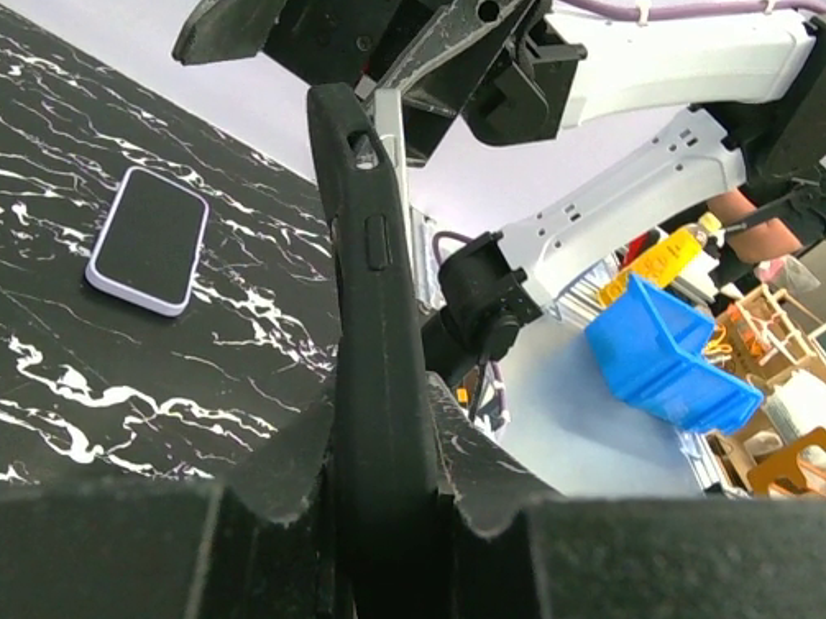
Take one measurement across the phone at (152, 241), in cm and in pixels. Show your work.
True size ≈ 7.6 cm
Edge pixels: (105, 223), (198, 260)
Size in the image = √((198 - 105)² + (260 - 223)²) = 100 px
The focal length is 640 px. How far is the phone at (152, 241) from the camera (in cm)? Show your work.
Distance from the camera = focal length × true size / size in the image = 640 × 7.6 / 100 = 48.6 cm
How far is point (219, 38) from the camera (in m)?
0.210
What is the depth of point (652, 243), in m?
1.206
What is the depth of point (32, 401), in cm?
37.7
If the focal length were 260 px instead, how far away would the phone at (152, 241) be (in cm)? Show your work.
Distance from the camera = focal length × true size / size in the image = 260 × 7.6 / 100 = 19.8 cm
